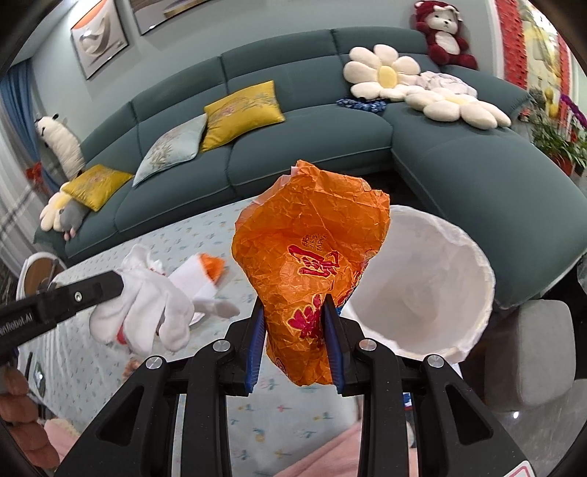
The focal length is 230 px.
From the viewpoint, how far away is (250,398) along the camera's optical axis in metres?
0.239

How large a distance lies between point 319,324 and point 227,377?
5.4 centimetres

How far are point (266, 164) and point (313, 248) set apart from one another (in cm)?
78.8

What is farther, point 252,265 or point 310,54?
point 310,54

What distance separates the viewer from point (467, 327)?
0.222 metres

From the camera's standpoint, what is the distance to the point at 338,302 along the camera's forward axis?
0.124m

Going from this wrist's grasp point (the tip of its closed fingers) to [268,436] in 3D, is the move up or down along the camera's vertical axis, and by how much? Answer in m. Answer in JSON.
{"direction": "down", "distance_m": 0.191}

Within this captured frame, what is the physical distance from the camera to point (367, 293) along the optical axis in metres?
0.460

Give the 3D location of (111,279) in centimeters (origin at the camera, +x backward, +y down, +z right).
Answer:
(-11.6, 2.2, -12.3)

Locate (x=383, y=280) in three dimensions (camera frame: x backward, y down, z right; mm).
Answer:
(-458, 71, 188)

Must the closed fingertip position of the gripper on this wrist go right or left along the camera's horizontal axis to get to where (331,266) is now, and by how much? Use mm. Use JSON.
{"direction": "right", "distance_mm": 19}

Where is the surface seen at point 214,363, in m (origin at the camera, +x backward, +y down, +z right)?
(-0.067, 0.040, -0.027)

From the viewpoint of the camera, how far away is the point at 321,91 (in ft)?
3.523

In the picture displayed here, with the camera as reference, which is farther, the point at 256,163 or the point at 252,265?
the point at 256,163

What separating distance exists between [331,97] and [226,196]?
826mm

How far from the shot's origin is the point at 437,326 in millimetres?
364

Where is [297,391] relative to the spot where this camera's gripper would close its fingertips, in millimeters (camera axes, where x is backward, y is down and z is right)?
(-107, 138, 2)

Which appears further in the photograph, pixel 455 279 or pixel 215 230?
pixel 215 230

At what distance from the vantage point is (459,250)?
0.981ft

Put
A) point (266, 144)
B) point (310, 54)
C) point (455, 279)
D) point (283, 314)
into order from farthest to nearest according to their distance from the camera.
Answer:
point (310, 54) → point (266, 144) → point (455, 279) → point (283, 314)

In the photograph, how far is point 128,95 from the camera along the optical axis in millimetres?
1053

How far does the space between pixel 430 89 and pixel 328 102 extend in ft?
2.027

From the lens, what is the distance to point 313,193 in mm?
109

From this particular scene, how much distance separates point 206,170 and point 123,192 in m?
0.685

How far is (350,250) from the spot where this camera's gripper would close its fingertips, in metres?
0.047

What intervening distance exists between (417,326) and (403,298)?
0.243 ft

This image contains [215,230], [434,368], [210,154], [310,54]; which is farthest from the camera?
[310,54]
